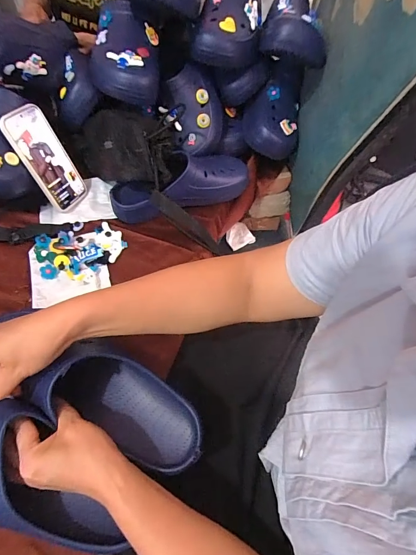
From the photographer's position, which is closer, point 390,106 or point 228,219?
point 390,106

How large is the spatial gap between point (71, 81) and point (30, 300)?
0.394 metres

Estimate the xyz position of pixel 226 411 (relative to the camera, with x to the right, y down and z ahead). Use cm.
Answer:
(2.6, 19.6, 48.1)

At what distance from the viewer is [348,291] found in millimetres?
292

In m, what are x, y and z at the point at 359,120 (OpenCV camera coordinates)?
(0.234, -0.242, 0.540)

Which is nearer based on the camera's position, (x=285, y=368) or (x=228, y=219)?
(x=285, y=368)

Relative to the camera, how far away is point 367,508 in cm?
20.4

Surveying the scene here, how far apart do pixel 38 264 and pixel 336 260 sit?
0.450m

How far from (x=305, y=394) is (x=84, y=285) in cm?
37.0

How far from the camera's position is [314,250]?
321 millimetres

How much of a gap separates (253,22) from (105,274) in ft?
1.675

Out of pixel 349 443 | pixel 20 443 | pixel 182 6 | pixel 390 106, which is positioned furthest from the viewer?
pixel 182 6

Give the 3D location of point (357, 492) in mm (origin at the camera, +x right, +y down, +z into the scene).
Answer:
(97, 140, 217)

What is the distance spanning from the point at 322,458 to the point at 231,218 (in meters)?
0.518

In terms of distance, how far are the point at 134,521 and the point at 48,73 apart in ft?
2.195

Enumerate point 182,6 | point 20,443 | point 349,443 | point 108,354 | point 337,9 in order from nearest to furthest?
1. point 349,443
2. point 20,443
3. point 108,354
4. point 182,6
5. point 337,9

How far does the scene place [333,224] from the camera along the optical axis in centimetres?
31.7

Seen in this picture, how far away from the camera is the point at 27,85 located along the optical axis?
0.575 m

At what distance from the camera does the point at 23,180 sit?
1.785 ft

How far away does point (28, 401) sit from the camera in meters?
0.320

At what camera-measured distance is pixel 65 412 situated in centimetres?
33.2

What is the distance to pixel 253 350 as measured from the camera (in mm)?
524
